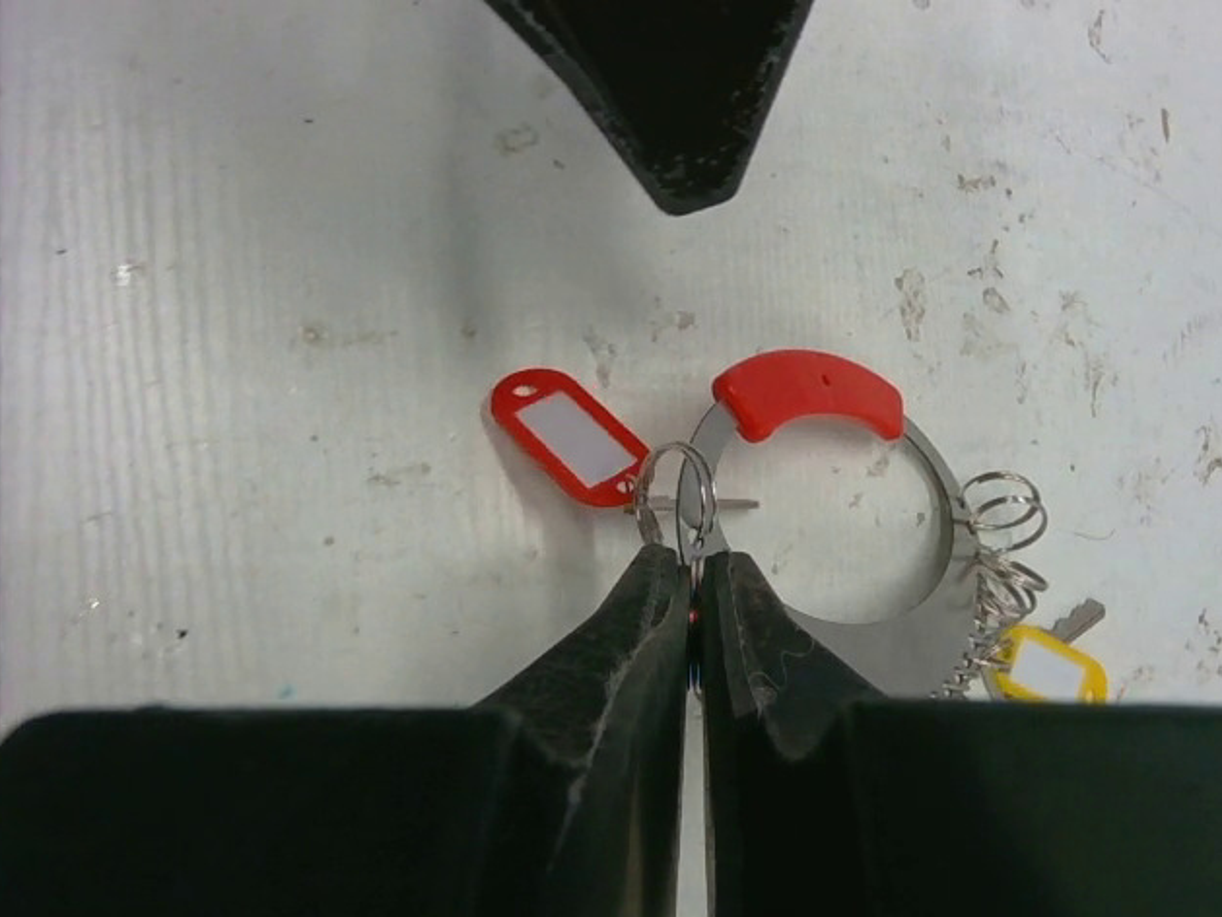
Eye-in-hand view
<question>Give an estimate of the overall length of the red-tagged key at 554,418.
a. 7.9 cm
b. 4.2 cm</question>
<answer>b.</answer>
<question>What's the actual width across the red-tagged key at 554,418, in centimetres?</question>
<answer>2.1 cm</answer>
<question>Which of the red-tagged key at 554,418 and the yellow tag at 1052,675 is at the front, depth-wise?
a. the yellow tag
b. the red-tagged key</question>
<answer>b.</answer>
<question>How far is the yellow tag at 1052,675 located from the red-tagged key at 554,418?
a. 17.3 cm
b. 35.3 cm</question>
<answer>a.</answer>
